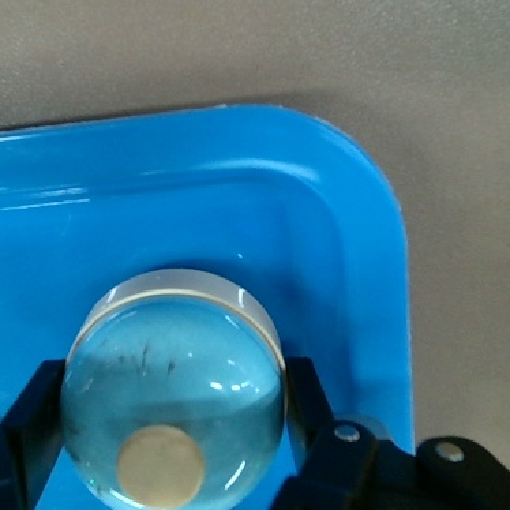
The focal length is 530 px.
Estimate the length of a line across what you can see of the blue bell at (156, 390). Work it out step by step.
True span ≈ 5.7 cm
Edge pixels: (60, 390), (287, 390)
Span in the image = 287 - 60 = 227 px
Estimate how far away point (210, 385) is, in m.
0.122
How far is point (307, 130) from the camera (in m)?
0.117
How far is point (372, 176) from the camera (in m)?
0.118
